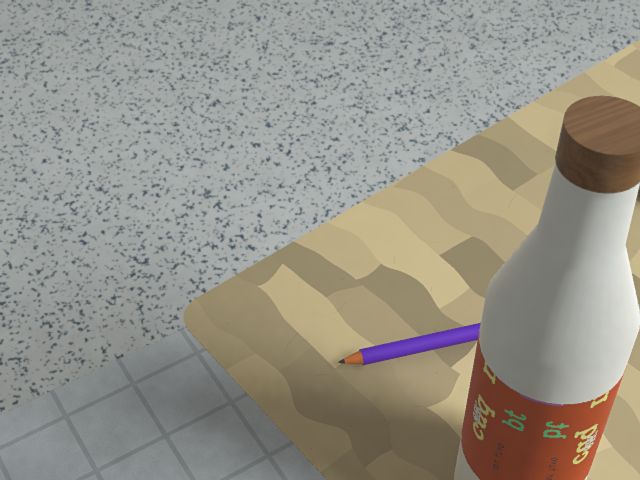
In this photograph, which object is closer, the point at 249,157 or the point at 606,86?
the point at 606,86

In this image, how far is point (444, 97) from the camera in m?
1.96

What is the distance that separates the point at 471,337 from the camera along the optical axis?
56.4 centimetres

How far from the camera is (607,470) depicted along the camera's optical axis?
514 mm

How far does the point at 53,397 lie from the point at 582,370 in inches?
11.32

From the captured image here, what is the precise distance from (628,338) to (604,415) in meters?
0.05

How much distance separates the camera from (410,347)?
557 mm

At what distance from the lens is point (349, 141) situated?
1878mm

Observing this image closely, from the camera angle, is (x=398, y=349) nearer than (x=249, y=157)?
Yes

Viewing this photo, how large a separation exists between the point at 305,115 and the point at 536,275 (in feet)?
5.16

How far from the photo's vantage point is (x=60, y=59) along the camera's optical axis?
204.9cm

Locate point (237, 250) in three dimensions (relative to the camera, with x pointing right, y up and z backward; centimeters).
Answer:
(-13.5, -1.7, -169.2)

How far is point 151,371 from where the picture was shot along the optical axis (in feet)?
1.83

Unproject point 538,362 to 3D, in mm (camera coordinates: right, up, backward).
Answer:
(82, -46, -389)

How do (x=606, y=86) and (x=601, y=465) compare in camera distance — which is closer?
(x=601, y=465)

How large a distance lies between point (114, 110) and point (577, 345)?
5.425 feet

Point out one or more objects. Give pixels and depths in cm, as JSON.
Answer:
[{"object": "pen", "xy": [414, 345], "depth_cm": 55.8}]

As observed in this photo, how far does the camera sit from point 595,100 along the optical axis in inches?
13.71
